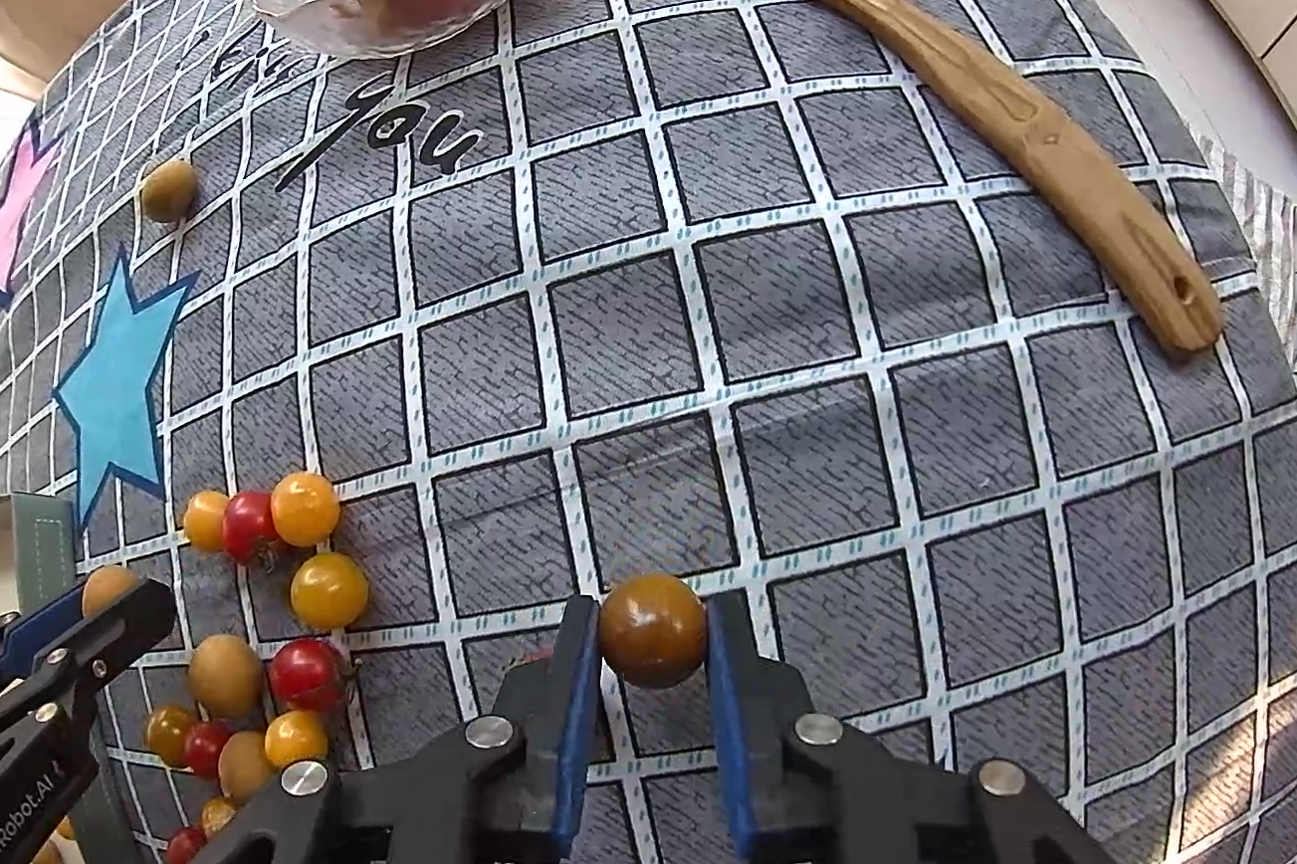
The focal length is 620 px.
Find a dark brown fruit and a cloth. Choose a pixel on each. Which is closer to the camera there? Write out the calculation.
Dark brown fruit: pixel (650, 619), depth ≈ 10.9 cm
Cloth: pixel (689, 292), depth ≈ 14.6 cm
Comparison: 10.9 < 14.6
Closer: dark brown fruit
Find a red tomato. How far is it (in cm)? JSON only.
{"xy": [307, 669], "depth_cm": 13.6}
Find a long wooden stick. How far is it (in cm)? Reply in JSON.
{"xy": [998, 103], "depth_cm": 13.0}
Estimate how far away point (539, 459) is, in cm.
14.8
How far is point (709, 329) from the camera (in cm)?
14.6
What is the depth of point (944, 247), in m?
0.135
